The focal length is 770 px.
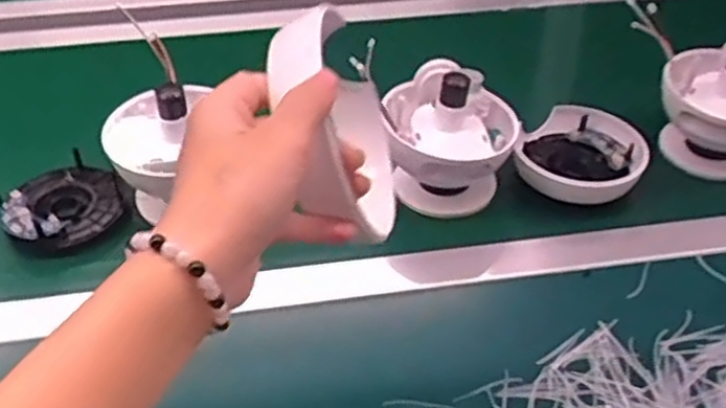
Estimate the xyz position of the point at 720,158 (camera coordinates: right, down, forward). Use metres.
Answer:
(0.352, -0.045, 0.762)

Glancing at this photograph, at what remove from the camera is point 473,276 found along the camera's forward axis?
24.58 inches

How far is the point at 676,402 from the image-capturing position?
1.762 ft

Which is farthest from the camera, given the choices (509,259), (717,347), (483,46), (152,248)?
(483,46)

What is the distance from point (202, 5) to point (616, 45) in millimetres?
514

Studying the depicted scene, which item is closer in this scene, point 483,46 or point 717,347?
point 717,347

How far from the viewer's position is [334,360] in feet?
1.943

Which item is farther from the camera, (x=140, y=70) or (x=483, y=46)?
(x=483, y=46)

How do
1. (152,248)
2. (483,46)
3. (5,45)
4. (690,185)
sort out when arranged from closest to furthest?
(152,248)
(690,185)
(5,45)
(483,46)

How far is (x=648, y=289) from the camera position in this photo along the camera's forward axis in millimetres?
618

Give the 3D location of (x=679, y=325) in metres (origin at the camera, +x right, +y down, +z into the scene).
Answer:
(0.244, 0.094, 0.597)

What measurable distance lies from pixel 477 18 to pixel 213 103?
75.6cm

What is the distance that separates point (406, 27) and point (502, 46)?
127mm

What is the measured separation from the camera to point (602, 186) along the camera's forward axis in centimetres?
66.8

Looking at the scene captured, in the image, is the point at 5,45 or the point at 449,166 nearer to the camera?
the point at 449,166

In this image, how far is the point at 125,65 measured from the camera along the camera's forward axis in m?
0.918

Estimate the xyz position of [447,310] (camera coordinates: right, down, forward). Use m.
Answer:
(0.066, 0.084, 0.611)

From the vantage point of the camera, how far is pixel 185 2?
39.35 inches

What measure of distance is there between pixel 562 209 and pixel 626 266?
0.078 meters

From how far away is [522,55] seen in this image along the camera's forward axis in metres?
0.992

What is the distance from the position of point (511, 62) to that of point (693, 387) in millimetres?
555

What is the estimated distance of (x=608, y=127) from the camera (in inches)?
29.55

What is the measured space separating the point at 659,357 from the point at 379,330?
207 mm
